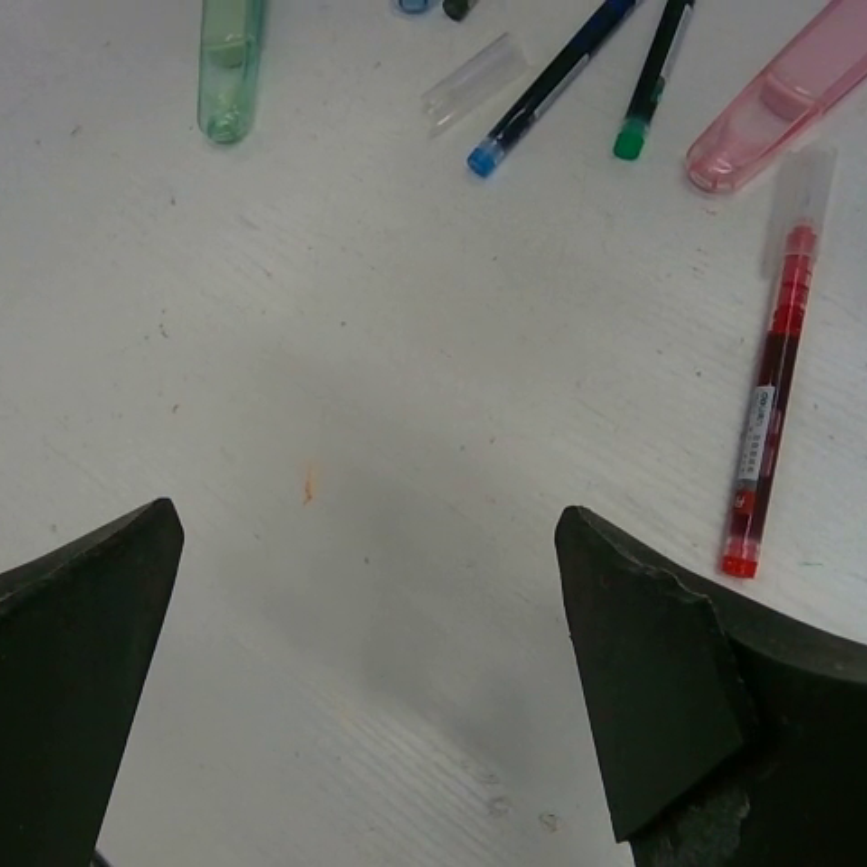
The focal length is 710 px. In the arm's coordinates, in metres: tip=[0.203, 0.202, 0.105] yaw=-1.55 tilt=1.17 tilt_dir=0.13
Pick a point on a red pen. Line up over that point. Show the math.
Red pen: at (770, 407)
Going straight down, the gripper lands at: (441, 565)
Offset right in the picture ≈ 0.103 m
Offset up in the picture ≈ 0.045 m
Picture right, in the arm's axes = (cos(yaw), sin(yaw)) = (cos(-1.55), sin(-1.55)) = (0.021, -1.000)
Picture up, in the arm's axes = (-sin(yaw), cos(yaw)) = (1.000, 0.021)
Move = offset right × picture right + offset up × picture up = 0.103 × (0.021, -1.000) + 0.045 × (1.000, 0.021) = (0.047, -0.102) m
New position = tip + move = (0.203, 0.202) + (0.047, -0.102) = (0.250, 0.100) m
Distance to move = √(0.047² + (-0.102)²) = 0.112 m
Lined up already (within 0.02 m)? 0.112 ≥ 0.02, so no
